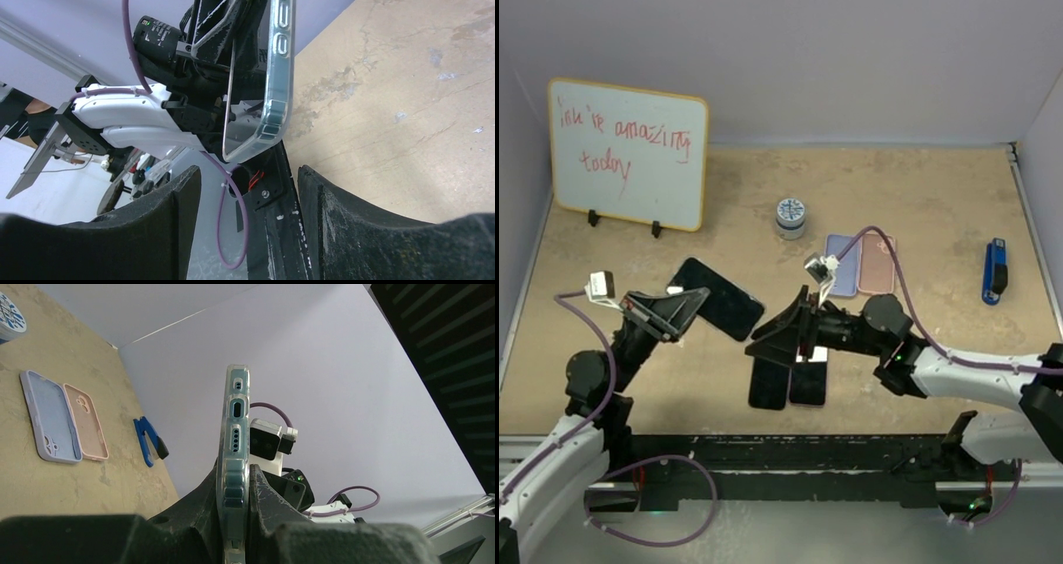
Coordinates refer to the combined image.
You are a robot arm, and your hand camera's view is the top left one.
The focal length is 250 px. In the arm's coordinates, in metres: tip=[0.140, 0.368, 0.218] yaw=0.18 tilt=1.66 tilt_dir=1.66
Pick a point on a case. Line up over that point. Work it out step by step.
Case: at (273, 99)
Spot straight below the gripper: (249, 169)
Gap right in the image ≈ 0.052 m
Gap up in the image ≈ -0.021 m (measured parallel to the ground, though from here the point appears above the landing spot)
Image right, in the arm's axes = (cos(yaw), sin(yaw)) = (cos(0.18), sin(0.18)) = (0.984, 0.179)
Image up, in the arm's axes = (-sin(yaw), cos(yaw)) = (-0.179, 0.984)
Move = gap right · image right + gap up · image up = 0.052 · (0.984, 0.179) + (-0.021) · (-0.179, 0.984) = (0.055, -0.011) m
New position = tip + move = (0.140, 0.368) + (0.055, -0.011) = (0.195, 0.357) m
Distance to move = √(0.055² + (-0.011)²) = 0.056 m
Lined up before the move (within 0.02 m)? 0.056 ≥ 0.02, so no
